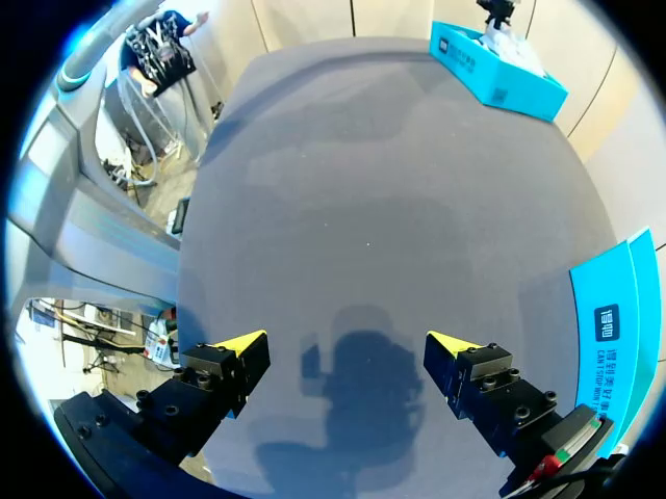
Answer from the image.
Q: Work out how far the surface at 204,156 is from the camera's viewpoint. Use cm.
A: 36.0 centimetres
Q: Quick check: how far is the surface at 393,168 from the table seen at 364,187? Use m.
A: 0.056 metres
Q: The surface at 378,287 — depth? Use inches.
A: 9.9 inches
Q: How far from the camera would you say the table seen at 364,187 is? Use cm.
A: 29.4 centimetres
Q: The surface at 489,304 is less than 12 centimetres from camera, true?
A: no
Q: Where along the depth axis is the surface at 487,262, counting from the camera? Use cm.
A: 24.7 centimetres
